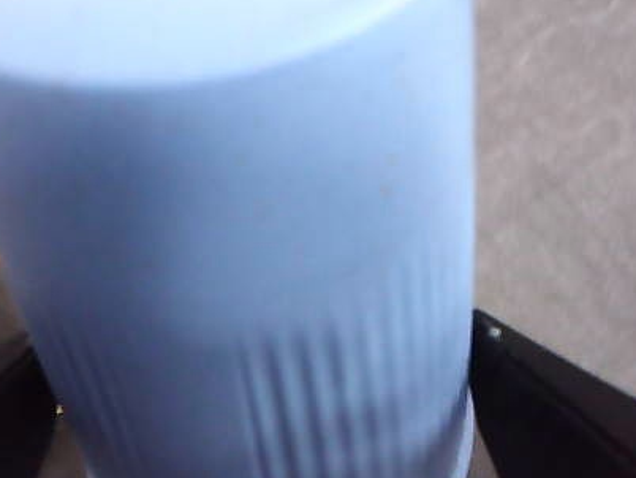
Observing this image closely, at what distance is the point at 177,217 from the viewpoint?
70 mm

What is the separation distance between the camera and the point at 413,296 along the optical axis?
91 millimetres

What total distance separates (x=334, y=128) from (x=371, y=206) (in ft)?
0.038

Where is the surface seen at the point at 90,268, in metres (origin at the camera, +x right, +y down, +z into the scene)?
(-0.024, 0.003, 0.075)

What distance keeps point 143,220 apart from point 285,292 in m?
0.018

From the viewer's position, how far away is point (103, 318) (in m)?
0.080

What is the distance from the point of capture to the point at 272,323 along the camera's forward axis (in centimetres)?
8.0

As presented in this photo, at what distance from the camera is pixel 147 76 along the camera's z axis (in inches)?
2.44

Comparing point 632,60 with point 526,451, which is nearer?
point 526,451

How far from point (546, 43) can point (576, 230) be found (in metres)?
0.087

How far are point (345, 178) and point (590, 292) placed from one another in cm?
17.2

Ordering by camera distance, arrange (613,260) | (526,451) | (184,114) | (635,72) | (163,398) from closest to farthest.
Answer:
1. (184,114)
2. (163,398)
3. (526,451)
4. (613,260)
5. (635,72)

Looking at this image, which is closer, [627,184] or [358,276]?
[358,276]

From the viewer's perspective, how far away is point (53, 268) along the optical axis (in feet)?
0.254

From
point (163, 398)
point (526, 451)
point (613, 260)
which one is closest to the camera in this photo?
point (163, 398)

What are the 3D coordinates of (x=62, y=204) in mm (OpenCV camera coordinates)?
(-25, -3, 70)

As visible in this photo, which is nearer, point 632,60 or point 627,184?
point 627,184

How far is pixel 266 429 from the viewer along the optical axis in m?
0.090

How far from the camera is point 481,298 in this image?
0.727 feet

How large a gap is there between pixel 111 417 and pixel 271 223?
39 mm

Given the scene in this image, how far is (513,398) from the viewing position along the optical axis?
11.5cm

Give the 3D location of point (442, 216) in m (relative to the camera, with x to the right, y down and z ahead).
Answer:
(0.031, -0.006, 0.184)

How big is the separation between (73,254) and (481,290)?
0.548ft
